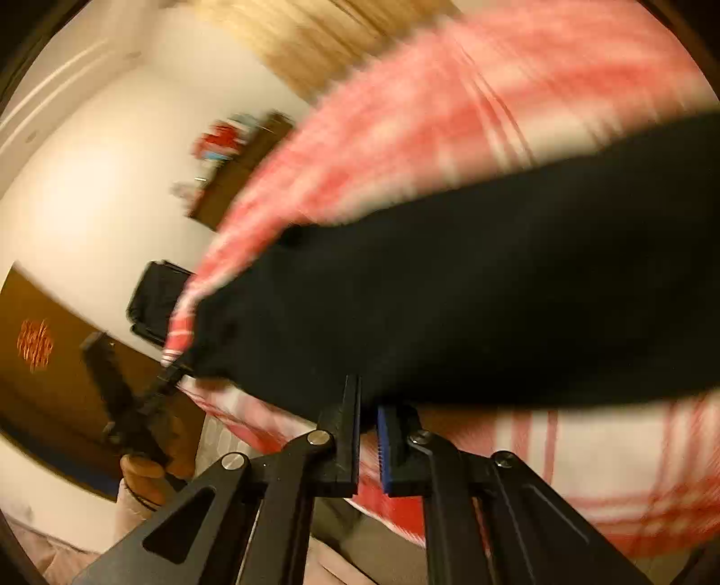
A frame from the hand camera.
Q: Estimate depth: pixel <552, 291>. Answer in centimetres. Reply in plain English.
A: Relative to the camera, pixel <552, 291> sits at a depth of 8.6 centimetres.
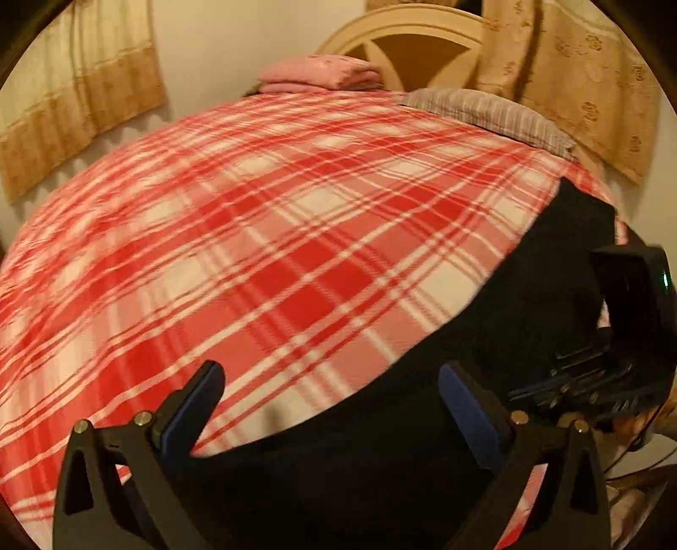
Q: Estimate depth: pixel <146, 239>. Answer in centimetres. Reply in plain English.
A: Relative to the camera, pixel <146, 239> sits at a depth of 25.6 centimetres.
